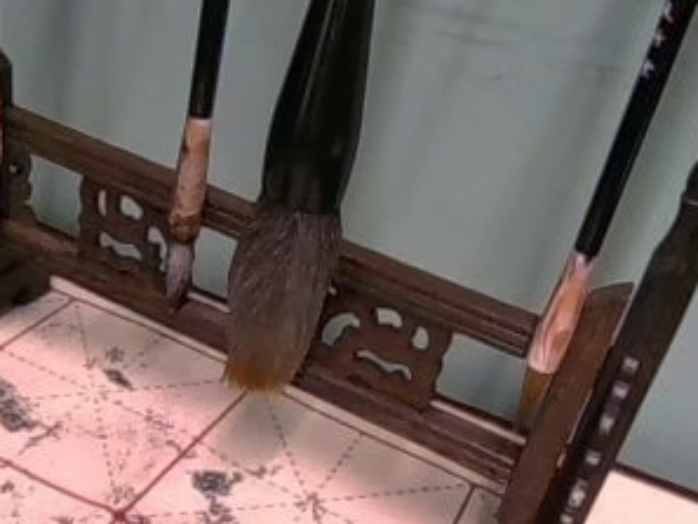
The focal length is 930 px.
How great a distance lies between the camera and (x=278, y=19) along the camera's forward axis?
0.38 metres

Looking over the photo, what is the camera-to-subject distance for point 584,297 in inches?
9.77

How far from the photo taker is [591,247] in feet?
0.79

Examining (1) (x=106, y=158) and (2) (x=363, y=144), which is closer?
(1) (x=106, y=158)

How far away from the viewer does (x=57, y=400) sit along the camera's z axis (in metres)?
0.35

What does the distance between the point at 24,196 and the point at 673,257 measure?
235mm

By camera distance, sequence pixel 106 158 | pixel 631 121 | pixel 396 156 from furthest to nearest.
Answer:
pixel 396 156
pixel 106 158
pixel 631 121

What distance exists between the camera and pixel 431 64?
362 mm

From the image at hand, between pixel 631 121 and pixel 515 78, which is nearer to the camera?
pixel 631 121

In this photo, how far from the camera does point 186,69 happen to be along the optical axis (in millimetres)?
401

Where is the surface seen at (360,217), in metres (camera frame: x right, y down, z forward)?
(0.004, -0.019, 0.398)

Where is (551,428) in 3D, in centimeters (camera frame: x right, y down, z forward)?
(5.7, 4.8, 26.6)

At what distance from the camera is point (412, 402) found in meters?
0.29

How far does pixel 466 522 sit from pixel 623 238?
12.2 cm

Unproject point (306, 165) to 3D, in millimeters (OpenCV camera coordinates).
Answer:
(-12, -26, 251)

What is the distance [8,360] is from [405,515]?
16.9 cm

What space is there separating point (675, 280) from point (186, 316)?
15.9 centimetres

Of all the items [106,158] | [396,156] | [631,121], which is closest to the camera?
[631,121]

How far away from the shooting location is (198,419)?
356 millimetres

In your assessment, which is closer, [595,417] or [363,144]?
[595,417]

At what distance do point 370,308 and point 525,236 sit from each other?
0.11m

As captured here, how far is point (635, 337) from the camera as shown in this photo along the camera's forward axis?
24.9cm

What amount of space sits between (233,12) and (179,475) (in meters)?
0.19
